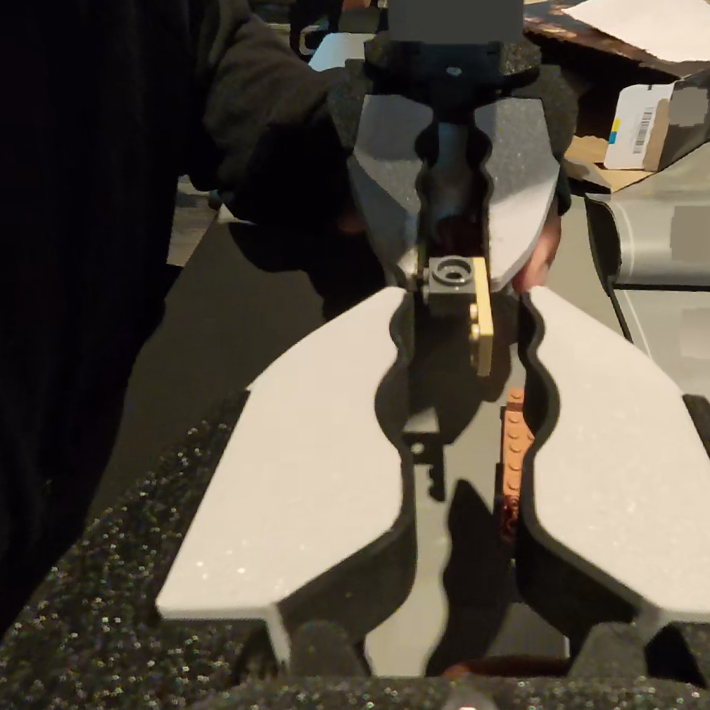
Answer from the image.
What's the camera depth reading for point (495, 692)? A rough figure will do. 52 mm
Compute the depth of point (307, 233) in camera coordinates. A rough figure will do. 382 mm
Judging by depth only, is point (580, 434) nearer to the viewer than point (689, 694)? No
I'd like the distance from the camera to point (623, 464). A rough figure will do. 75 mm
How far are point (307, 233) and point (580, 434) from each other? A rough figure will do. 320 mm
